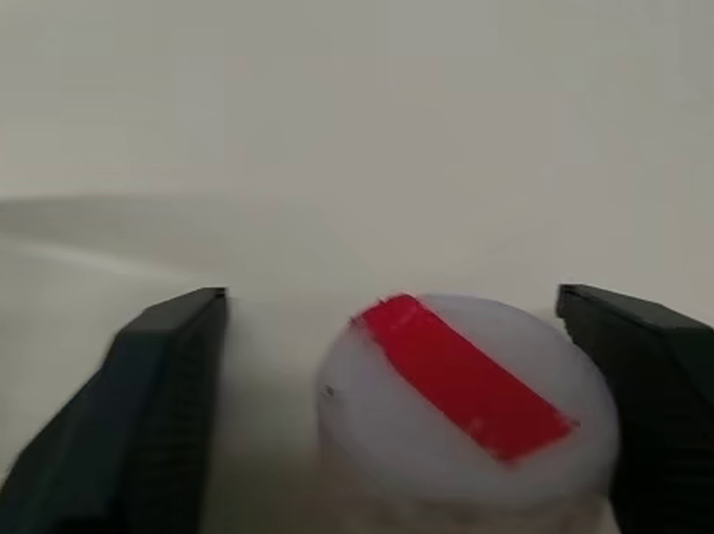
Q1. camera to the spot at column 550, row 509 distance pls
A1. 0.072 m.

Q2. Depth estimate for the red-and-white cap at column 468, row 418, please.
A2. Close to 0.075 m.

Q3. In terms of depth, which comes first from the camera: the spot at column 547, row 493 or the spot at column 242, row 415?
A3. The closer one is the spot at column 547, row 493.

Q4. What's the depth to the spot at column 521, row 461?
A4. The depth is 0.073 m.

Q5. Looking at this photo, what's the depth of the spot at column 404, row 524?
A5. I'd say 0.074 m.

